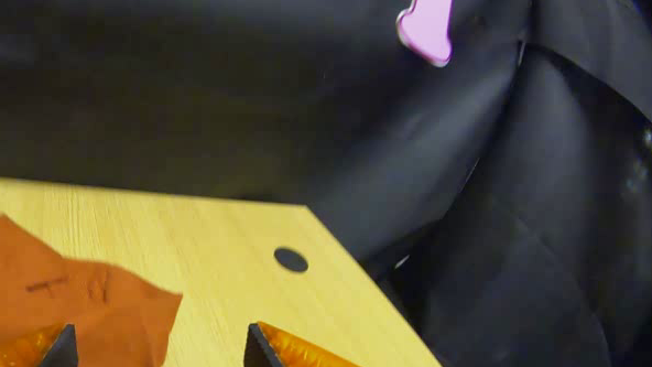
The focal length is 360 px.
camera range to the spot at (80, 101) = 28.5cm
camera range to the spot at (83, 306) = 22.4cm
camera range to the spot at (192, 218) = 44.5cm
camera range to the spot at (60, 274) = 23.7cm
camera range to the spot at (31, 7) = 19.0cm
